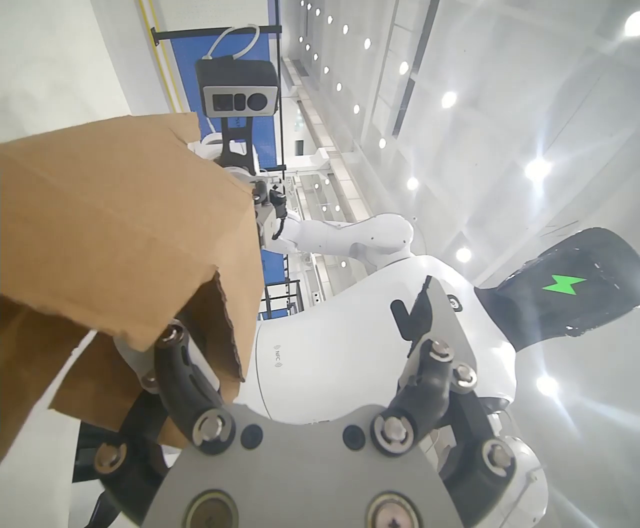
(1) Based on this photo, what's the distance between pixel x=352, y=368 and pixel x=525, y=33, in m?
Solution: 4.92 meters
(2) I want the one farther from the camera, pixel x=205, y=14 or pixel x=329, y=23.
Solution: Pixel x=329, y=23
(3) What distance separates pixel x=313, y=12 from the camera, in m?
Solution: 5.71 meters
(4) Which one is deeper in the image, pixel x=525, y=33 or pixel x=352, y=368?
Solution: Pixel x=525, y=33
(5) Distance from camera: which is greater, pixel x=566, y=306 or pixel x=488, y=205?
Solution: Pixel x=488, y=205
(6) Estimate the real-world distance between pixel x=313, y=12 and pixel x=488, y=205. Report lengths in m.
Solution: 6.48 meters
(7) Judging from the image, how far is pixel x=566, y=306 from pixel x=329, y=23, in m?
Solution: 8.07 meters
